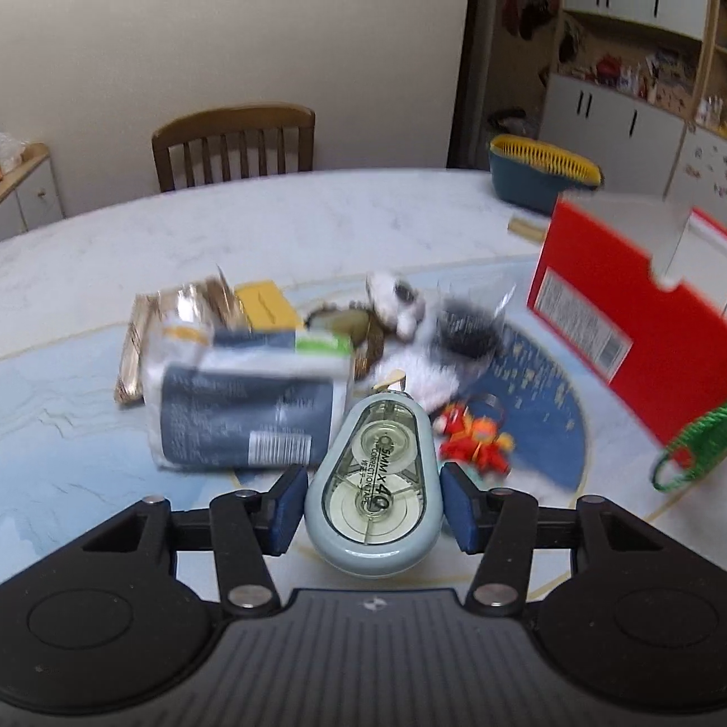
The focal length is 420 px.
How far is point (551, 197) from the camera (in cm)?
50.3
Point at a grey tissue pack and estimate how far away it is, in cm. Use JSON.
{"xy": [249, 414], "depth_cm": 21.7}
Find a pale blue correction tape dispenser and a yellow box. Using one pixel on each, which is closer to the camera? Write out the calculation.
Pale blue correction tape dispenser: at (374, 492), depth: about 14.2 cm
Yellow box: at (265, 302), depth: about 28.8 cm
Comparison: 14.2 < 28.8
Closer to the camera: pale blue correction tape dispenser
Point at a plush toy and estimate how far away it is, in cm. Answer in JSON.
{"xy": [394, 298], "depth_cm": 30.9}
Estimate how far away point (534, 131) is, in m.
2.33
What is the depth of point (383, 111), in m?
1.16
